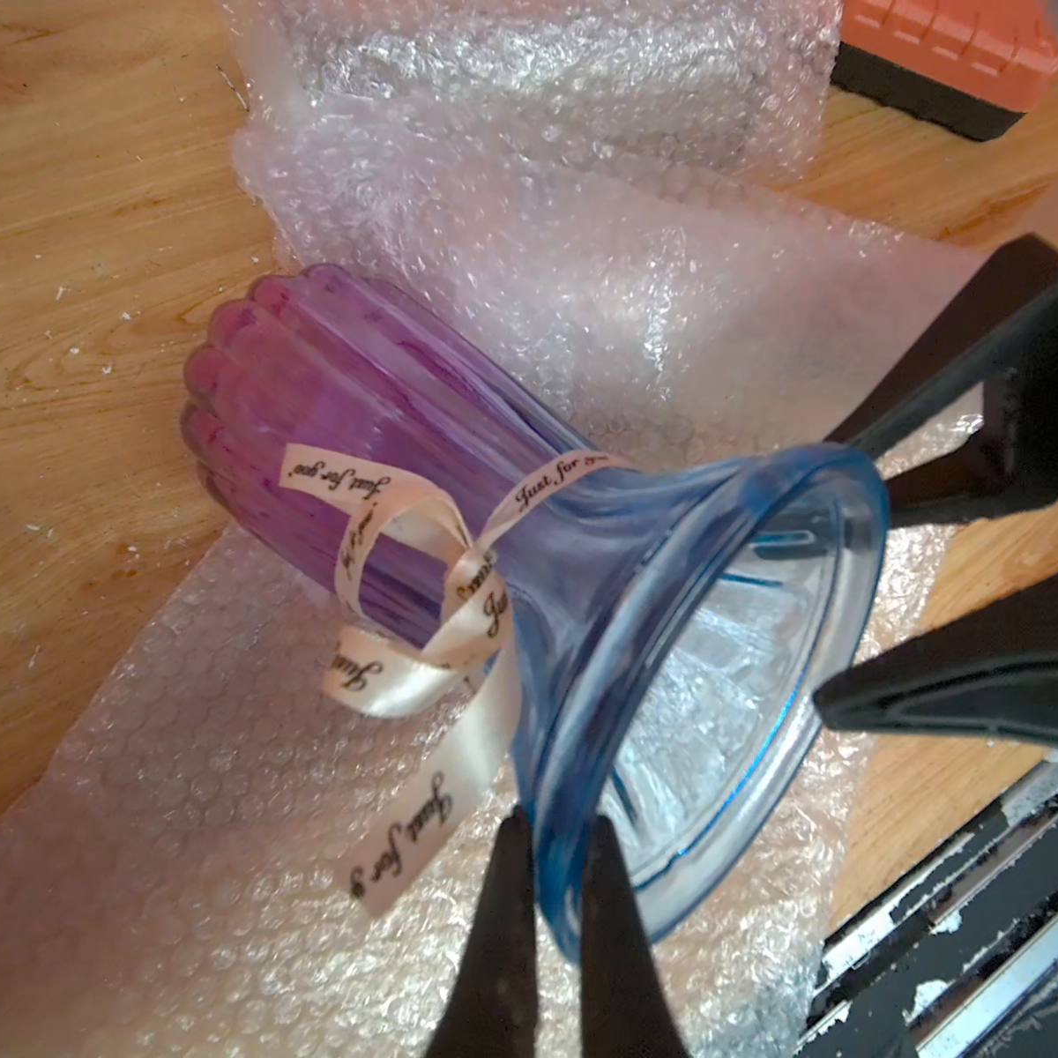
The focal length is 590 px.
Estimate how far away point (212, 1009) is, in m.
0.217
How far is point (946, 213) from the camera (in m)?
0.380
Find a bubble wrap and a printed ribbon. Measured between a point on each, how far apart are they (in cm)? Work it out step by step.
Bubble wrap: at (697, 82), depth ≈ 26.0 cm
Printed ribbon: at (391, 512), depth ≈ 13.9 cm
Gap across the image ≈ 20.2 cm
Depth gap = 26.0 - 13.9 = 12.1 cm
Straight-line distance = sqrt(gap across the image^2 + depth gap^2) = sqrt(20.2^2 + 12.1^2) = 23.5 cm
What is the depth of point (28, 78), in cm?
31.6
